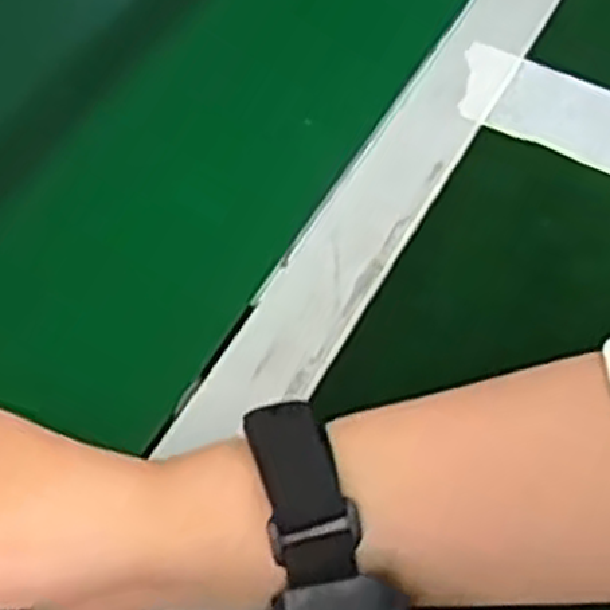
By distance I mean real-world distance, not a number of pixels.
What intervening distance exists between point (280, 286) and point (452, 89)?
14.2 centimetres

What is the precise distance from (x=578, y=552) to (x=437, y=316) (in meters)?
0.130

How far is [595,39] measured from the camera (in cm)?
52.8

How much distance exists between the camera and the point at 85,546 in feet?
1.118

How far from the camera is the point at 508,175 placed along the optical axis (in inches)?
19.20

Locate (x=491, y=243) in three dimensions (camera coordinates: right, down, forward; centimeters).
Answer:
(8.2, -2.7, 46.9)

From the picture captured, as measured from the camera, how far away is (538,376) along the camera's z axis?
37.4 centimetres

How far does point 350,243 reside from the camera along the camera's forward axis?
18.53 inches

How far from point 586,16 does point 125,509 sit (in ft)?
1.140

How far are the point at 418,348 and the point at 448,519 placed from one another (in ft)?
0.337

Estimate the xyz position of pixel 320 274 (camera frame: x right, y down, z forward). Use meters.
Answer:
(0.007, -0.013, 0.466)

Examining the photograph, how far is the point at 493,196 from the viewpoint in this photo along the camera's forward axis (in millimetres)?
480

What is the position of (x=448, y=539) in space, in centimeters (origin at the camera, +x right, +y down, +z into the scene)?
(4.7, 7.5, 35.7)

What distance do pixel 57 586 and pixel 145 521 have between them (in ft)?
0.098

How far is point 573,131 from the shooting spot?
50.6 cm

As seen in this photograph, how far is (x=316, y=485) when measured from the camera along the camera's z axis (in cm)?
34.6

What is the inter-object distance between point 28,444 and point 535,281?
8.53 inches

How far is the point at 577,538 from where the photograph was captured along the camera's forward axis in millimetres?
352
